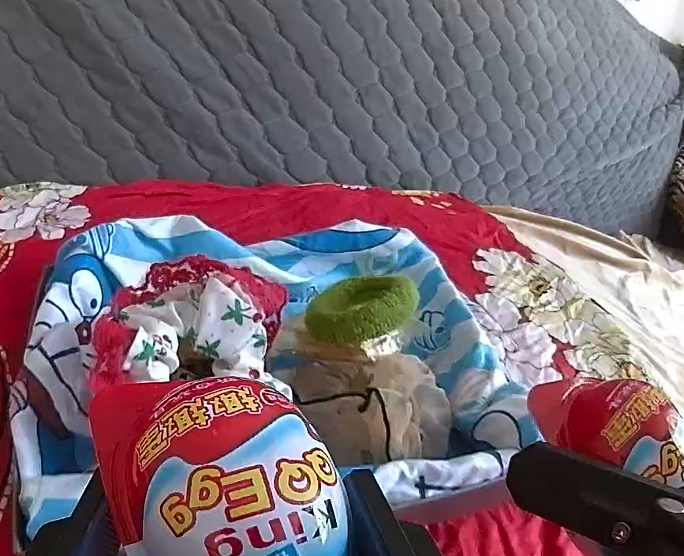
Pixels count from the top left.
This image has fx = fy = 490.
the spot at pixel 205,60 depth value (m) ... 0.55
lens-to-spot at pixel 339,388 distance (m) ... 0.27
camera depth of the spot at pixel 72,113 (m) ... 0.49
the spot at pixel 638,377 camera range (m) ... 0.42
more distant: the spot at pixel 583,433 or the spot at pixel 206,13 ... spot at pixel 206,13
